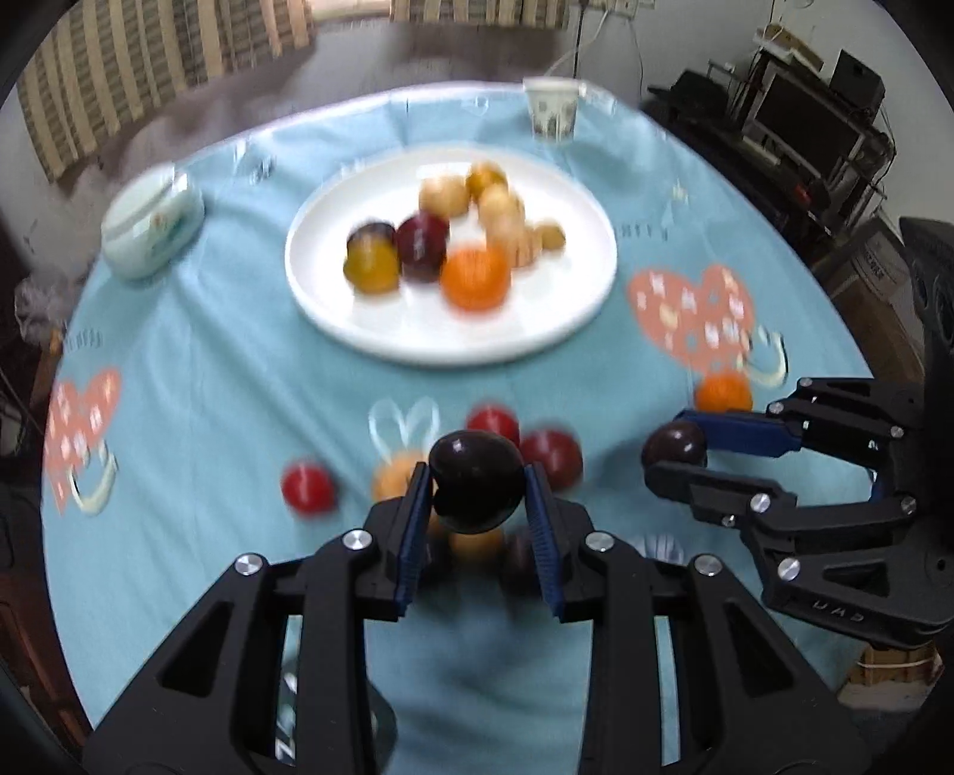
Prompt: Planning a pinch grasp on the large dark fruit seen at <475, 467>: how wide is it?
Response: 28 millimetres

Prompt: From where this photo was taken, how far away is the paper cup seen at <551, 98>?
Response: 330 millimetres

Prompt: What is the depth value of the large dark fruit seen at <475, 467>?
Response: 110 millimetres

